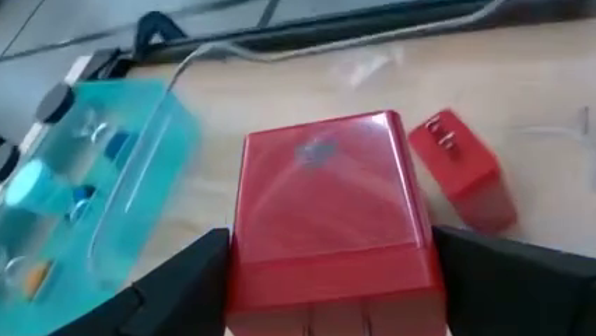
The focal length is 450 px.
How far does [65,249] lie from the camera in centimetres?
47.1

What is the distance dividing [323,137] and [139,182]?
323mm

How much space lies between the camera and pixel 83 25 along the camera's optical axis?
140.83 inches

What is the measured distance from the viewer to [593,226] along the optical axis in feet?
0.75

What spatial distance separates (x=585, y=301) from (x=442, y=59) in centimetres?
29.8

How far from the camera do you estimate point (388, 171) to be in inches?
4.14

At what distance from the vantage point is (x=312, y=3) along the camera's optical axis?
204.3 centimetres

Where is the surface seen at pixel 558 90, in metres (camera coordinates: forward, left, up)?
(0.274, -0.157, 0.047)

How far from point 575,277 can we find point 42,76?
399.8 centimetres

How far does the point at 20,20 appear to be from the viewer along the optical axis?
464.5cm

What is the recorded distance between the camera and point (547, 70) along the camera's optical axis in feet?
0.93

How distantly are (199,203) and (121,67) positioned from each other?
31.0cm

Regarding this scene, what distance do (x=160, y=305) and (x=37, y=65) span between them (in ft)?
13.91

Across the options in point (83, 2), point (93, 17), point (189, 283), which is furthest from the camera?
point (83, 2)

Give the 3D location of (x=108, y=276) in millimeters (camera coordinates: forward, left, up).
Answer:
(387, 163, -93)

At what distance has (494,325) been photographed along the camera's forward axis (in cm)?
7.7

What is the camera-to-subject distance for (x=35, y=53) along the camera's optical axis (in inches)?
150.60

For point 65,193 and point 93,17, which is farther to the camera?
point 93,17

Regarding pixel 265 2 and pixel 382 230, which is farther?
pixel 265 2

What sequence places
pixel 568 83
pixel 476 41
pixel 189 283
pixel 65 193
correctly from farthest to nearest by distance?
pixel 65 193, pixel 476 41, pixel 568 83, pixel 189 283

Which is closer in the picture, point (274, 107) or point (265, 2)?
point (274, 107)

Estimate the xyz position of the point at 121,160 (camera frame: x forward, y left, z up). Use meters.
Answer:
(0.486, 0.191, 0.008)

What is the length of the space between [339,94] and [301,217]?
0.930 ft
